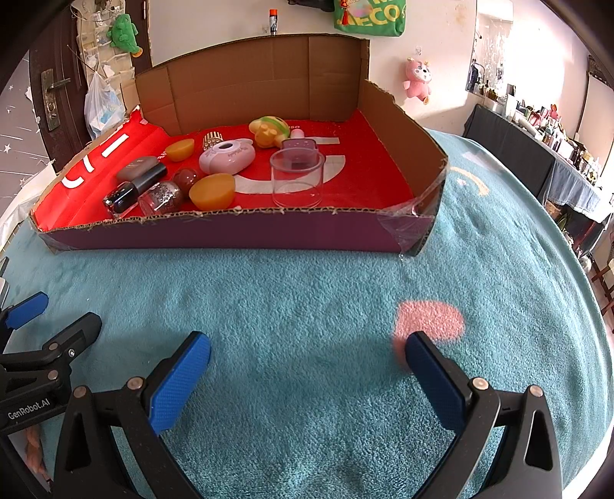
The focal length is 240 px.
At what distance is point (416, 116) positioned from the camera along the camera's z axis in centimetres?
99.2

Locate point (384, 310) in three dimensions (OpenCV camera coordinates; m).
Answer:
(0.041, 0.023, 0.119)

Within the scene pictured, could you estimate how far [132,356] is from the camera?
0.321 ft

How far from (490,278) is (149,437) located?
0.20m

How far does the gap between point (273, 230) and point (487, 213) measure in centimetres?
20.4

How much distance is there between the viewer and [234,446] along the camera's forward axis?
0.250 ft

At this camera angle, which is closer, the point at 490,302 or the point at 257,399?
the point at 257,399

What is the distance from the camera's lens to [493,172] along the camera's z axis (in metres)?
0.25

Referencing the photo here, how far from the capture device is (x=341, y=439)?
3.12 inches

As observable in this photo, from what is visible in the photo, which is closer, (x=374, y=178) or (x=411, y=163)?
(x=411, y=163)

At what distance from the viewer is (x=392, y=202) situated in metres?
0.15

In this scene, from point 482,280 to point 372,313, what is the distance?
8.8 centimetres

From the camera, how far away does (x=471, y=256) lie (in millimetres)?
143

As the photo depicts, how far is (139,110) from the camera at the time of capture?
0.24m

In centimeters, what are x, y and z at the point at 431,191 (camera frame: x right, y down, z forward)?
(5.6, -3.4, 9.3)

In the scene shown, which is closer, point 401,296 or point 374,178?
point 401,296

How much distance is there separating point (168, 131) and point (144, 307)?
0.33 m
